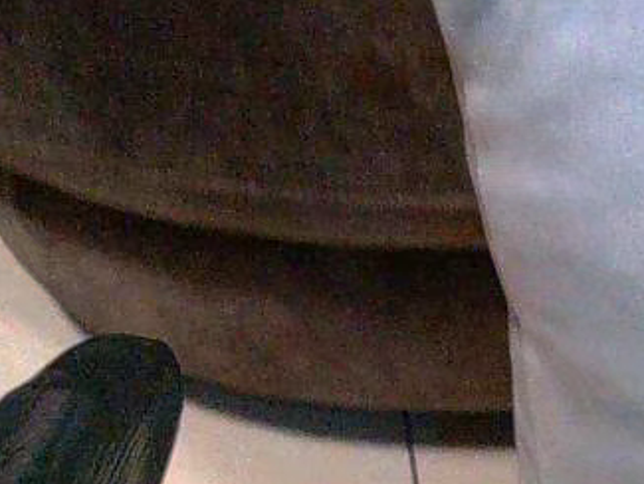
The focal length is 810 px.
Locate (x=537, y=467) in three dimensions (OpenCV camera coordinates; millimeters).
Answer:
(67, 70, 243)

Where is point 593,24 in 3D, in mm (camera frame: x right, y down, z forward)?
(59, -47, 175)

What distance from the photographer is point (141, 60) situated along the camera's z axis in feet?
1.053

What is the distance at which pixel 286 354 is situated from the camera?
18.61 inches

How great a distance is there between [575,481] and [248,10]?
0.622 ft

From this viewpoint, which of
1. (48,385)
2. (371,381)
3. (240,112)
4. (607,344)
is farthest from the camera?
(371,381)

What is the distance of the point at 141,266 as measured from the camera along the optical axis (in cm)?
45.7

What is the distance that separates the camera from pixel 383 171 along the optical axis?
1.076 feet

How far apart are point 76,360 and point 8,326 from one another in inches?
24.48

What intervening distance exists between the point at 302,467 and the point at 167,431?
1.472ft

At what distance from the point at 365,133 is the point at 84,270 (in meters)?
0.245

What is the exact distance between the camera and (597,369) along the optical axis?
20.4 cm

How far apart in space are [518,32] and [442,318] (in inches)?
9.87

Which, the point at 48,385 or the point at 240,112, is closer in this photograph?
the point at 48,385

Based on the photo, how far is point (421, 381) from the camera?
0.467 m

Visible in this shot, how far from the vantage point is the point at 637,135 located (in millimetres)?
175

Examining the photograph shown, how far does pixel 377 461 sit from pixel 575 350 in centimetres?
33.4

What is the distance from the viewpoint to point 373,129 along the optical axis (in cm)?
31.4

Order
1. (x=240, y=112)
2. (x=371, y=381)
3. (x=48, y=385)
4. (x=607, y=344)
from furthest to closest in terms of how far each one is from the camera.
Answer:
(x=371, y=381), (x=240, y=112), (x=607, y=344), (x=48, y=385)

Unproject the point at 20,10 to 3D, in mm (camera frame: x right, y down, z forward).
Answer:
(-116, -89, 325)

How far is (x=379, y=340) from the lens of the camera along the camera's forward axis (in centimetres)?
44.2

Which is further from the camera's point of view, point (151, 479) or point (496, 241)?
point (496, 241)

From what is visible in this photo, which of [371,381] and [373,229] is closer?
[373,229]
